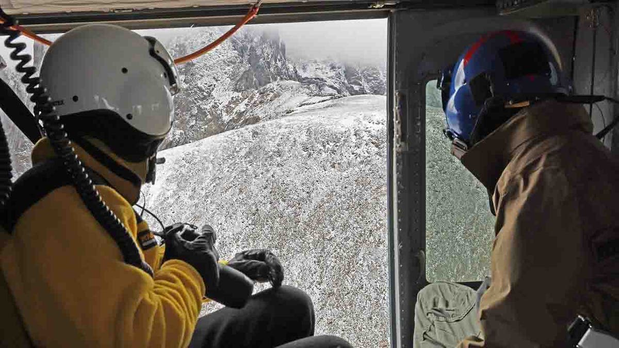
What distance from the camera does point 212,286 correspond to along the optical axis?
144 centimetres

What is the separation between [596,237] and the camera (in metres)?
1.39

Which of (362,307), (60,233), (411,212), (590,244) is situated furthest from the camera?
(362,307)

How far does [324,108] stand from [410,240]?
525 centimetres

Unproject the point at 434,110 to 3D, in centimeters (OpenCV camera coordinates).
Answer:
(56, -29, 264)

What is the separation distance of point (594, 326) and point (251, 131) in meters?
6.57

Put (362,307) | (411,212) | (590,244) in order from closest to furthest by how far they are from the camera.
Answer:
(590,244), (411,212), (362,307)

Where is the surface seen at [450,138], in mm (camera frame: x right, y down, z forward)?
(473, -119, 1967)

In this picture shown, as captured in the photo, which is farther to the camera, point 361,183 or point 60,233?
point 361,183

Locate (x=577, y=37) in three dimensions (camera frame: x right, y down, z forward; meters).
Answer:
(1.11, -0.57, 2.44)

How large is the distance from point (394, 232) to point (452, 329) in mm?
501

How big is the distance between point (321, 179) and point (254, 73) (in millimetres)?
1620

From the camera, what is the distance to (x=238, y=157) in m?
7.66

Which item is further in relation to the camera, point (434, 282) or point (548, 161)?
point (434, 282)

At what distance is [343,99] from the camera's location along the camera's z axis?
312 inches

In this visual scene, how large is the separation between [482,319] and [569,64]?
1.47 meters

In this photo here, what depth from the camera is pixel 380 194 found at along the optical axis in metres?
7.85

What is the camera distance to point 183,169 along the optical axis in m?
7.35

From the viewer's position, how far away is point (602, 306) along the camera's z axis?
57.2 inches

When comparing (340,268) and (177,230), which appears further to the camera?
(340,268)

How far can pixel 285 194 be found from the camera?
7547 millimetres

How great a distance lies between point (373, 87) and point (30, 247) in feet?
23.2

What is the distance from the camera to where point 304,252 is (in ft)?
23.8
